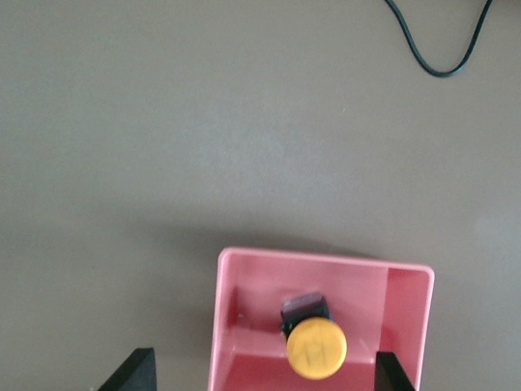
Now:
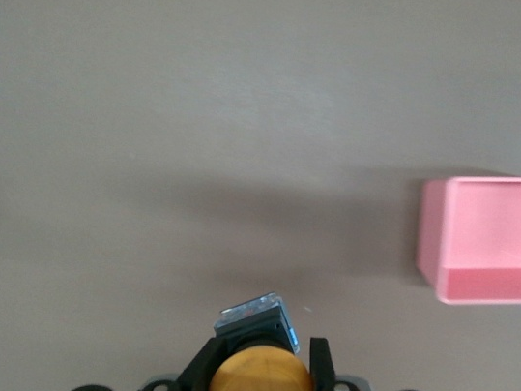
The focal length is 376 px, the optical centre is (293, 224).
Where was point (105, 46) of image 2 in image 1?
out of view
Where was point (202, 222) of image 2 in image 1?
out of view
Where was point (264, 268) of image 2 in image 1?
[37, 339]
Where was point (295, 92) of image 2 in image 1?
[88, 134]
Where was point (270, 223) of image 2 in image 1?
[49, 284]
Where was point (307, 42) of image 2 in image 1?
[107, 79]
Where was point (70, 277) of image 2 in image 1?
out of view
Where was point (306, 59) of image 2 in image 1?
[104, 98]
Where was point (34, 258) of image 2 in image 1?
out of view
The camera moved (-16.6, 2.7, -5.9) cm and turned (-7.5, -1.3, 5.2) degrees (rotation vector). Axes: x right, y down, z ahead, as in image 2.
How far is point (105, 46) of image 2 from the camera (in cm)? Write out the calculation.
Same point in image 1: out of view, so can't triangulate
Depth ≈ 33.1 cm
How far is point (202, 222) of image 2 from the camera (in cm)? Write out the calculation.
Same point in image 1: out of view, so can't triangulate
Depth ≈ 36.6 cm
